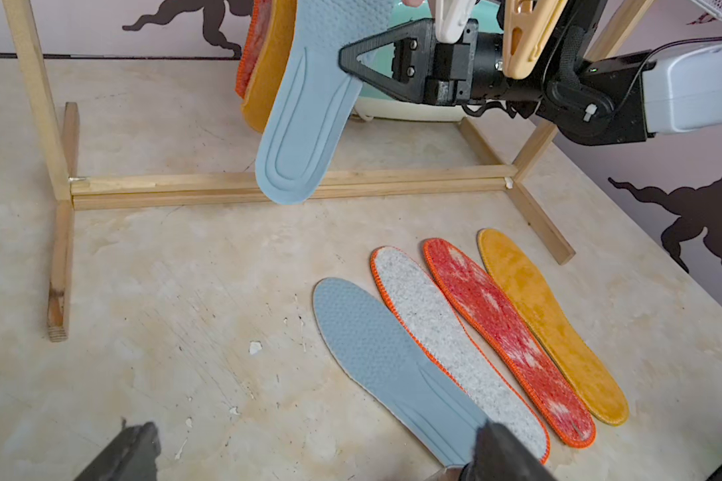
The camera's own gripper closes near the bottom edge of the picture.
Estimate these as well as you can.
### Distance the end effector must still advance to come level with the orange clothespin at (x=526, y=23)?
About 29.4 centimetres

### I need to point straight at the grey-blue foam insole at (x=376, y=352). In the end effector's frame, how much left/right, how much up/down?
Right 6.6 centimetres and down 23.1 centimetres

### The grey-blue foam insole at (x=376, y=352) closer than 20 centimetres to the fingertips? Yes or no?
No

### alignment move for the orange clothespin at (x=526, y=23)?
Right 16.5 centimetres and up 4.7 centimetres

